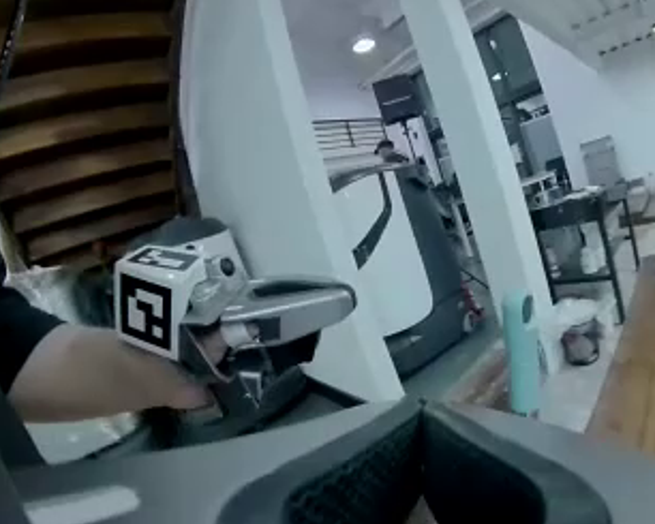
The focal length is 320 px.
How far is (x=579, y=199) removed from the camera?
1443 mm

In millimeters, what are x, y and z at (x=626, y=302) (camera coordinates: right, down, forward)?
(1996, 325, 1594)

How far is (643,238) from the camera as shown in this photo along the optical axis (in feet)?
8.003

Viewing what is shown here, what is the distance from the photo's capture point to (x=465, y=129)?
1.381m

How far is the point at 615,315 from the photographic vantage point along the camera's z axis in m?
1.425

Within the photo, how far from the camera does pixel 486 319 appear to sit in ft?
5.697

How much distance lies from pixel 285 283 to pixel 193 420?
1.491 meters

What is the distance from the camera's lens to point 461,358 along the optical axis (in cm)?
147.9

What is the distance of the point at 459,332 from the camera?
5.338ft

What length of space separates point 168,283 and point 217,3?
178.1 cm

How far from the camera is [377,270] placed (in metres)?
1.518

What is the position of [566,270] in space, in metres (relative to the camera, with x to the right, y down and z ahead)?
(1.547, 0.078, 1.742)

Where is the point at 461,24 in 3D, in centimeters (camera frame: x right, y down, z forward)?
(61.4, -123.3, 131.6)

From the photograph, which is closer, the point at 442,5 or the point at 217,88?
the point at 442,5

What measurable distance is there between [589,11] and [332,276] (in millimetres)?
4532

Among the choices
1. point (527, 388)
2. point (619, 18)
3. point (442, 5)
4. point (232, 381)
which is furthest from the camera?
point (619, 18)

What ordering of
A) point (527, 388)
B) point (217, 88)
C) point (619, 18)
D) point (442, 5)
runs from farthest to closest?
point (619, 18), point (217, 88), point (442, 5), point (527, 388)

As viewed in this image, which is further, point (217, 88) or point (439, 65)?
point (217, 88)

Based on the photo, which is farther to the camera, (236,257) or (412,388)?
(236,257)

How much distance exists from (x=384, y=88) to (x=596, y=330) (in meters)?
2.132

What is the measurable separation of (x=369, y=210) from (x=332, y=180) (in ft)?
0.728

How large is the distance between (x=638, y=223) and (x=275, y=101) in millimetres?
4450

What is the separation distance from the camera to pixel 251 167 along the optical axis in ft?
4.780
